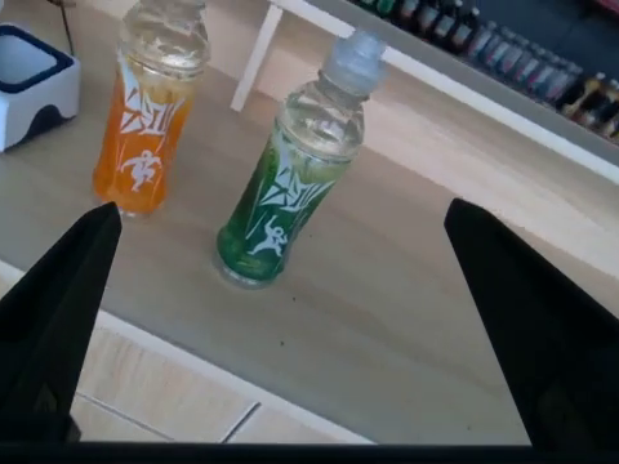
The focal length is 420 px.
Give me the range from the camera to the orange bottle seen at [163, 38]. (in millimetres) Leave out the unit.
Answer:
287
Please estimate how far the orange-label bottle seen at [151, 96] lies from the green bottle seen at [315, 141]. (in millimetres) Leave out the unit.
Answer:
125
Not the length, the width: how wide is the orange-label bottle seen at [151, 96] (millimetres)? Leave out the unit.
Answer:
58
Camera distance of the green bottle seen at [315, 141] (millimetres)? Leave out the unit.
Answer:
287
